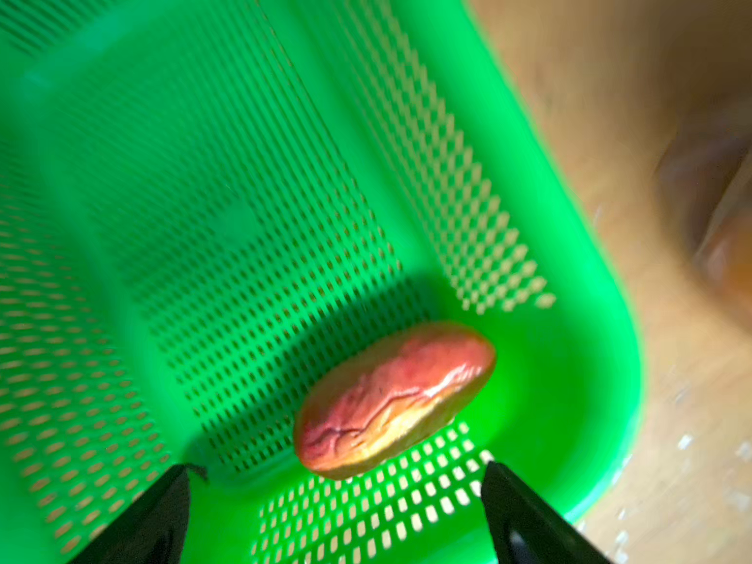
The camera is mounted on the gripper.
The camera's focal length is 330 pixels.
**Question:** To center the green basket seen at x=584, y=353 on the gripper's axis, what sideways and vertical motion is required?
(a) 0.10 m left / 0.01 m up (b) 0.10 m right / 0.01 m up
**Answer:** b

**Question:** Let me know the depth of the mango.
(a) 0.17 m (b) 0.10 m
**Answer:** a

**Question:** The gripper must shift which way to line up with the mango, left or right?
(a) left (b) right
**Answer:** b

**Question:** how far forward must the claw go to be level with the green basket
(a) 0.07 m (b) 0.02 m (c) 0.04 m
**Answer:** c

